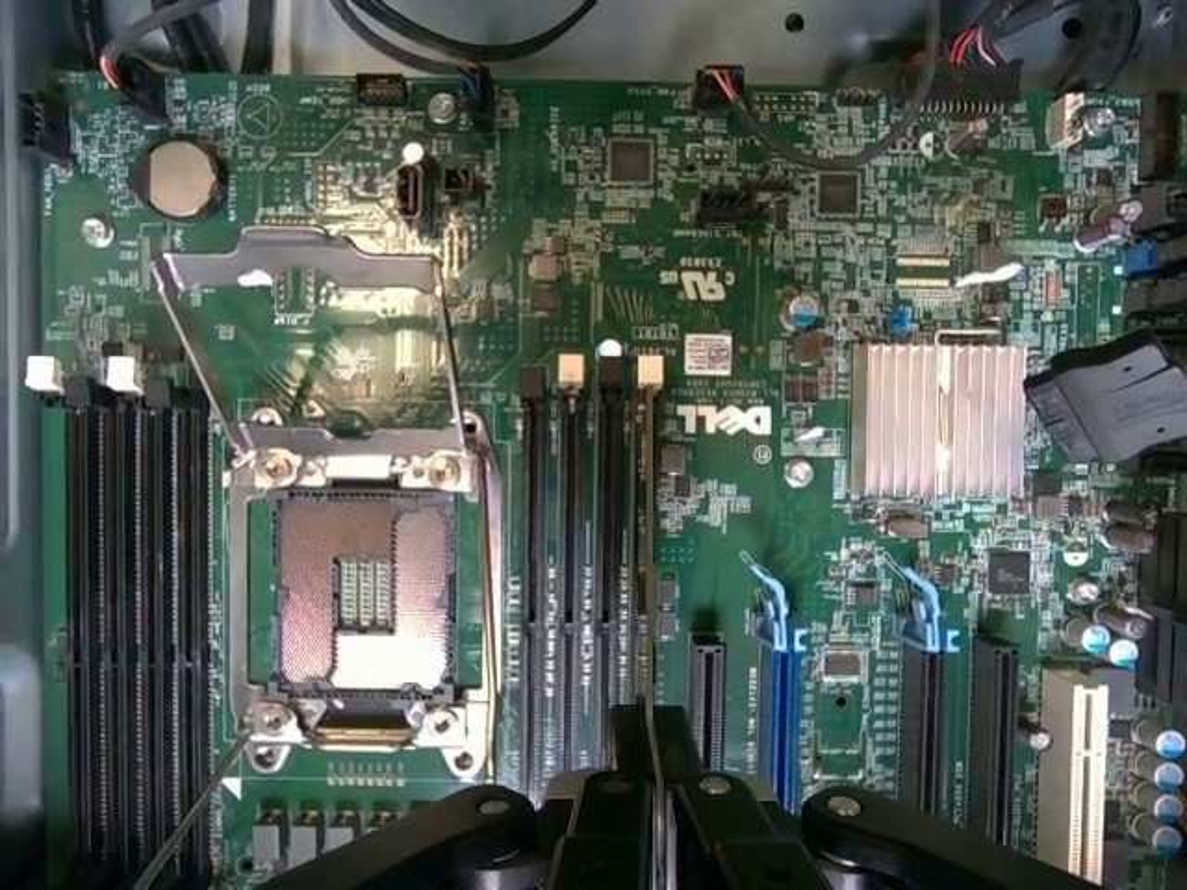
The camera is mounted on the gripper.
depth of the ram located at (x=650, y=631)
Answer in mm.
The distance from the camera to the ram located at (x=650, y=631) is 202 mm.
Planning a pinch grasp: is the silver heatsink located at (x=939, y=416) narrower than the 100 mm finger gap? Reply YES or NO.
YES
